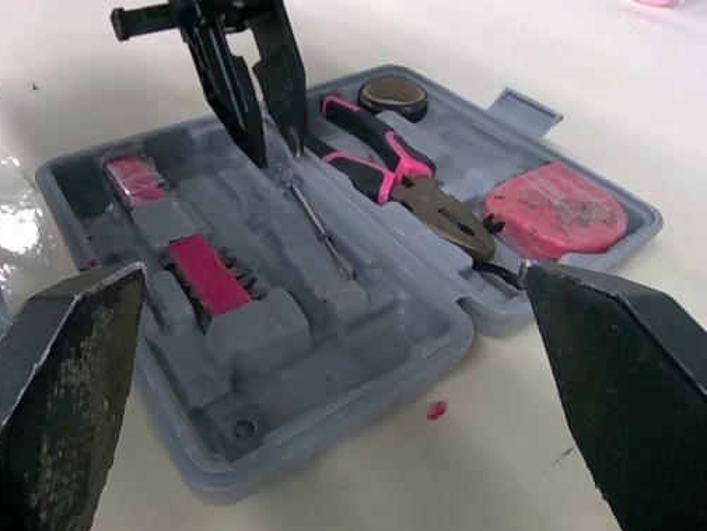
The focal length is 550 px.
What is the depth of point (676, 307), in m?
0.071
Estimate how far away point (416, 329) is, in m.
0.223
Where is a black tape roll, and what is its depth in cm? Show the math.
Position in the image: (398, 95)
Edge pixels: (360, 90), (427, 105)
Apparent span = √((427 - 360)² + (105 - 90)²) = 69 px
True span ≈ 4.3 cm
Distance = focal length · true span / apparent span = 550 · 4.3 / 69 = 34.3 cm
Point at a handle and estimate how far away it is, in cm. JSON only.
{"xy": [401, 159], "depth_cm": 28.8}
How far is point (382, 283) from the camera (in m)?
0.238
